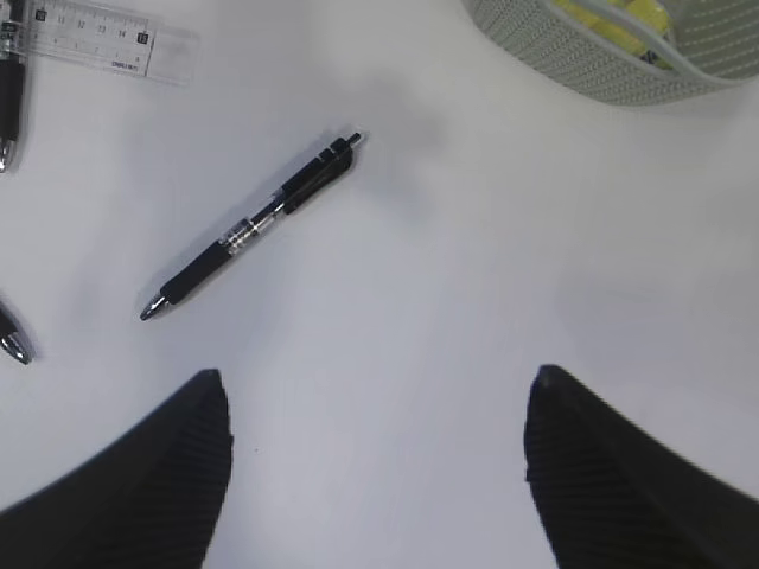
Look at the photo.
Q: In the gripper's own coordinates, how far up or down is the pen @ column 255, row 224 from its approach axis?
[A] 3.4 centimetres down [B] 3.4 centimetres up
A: A
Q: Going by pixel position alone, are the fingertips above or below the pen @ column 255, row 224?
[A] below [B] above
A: A
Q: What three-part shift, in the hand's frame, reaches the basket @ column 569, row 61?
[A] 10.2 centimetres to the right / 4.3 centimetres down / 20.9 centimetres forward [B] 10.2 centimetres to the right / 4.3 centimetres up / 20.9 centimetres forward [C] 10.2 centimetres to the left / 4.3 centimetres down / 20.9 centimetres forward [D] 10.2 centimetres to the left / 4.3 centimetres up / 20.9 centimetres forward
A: B
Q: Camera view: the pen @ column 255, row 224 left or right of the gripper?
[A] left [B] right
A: A
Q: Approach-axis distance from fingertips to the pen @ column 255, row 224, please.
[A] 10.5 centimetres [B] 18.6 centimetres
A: B
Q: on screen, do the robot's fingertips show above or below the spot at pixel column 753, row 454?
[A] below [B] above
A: B
